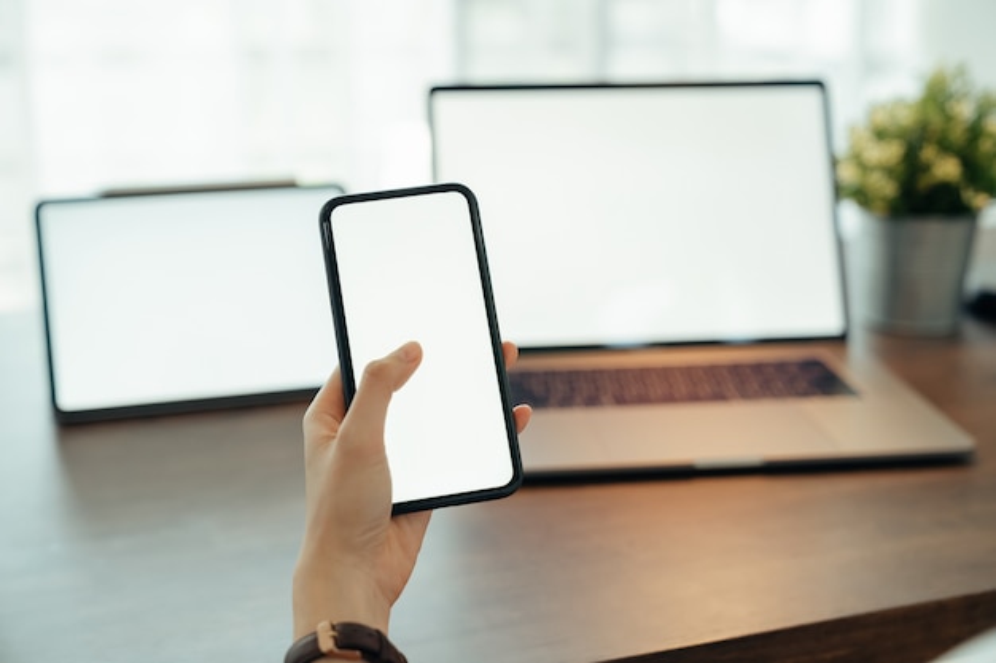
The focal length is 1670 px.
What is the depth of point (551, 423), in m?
1.157
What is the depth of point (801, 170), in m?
1.306
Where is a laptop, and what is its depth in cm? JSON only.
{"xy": [673, 277], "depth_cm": 128.6}
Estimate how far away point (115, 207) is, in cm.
118.6
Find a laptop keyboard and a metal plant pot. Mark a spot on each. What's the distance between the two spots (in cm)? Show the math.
Laptop keyboard: pixel (678, 385), depth ≈ 122.7 cm
Metal plant pot: pixel (915, 272), depth ≈ 134.1 cm
Difference across the image ≈ 22.1 cm
Depth difference = 134.1 - 122.7 = 11.4 cm
Total distance = √(difference across the image² + depth difference²) = √(22.1² + 11.4²) = 24.9 cm
